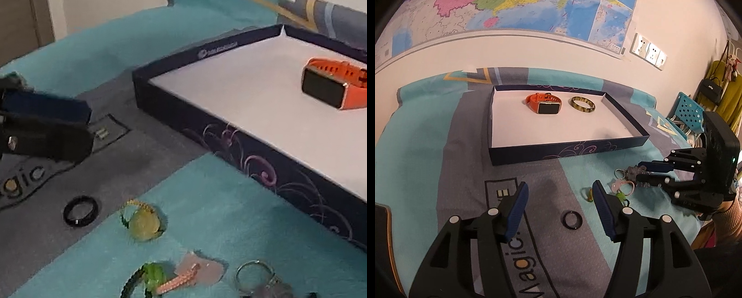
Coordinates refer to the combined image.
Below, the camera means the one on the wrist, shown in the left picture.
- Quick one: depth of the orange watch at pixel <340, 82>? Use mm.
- 232 millimeters.
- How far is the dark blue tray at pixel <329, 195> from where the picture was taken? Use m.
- 0.144 meters.
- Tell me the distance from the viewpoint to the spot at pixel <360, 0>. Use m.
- 0.350 meters.
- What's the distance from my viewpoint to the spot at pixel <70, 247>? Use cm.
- 17.3 centimeters.
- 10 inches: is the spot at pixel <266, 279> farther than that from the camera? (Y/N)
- N.
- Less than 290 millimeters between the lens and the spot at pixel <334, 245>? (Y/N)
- Y.
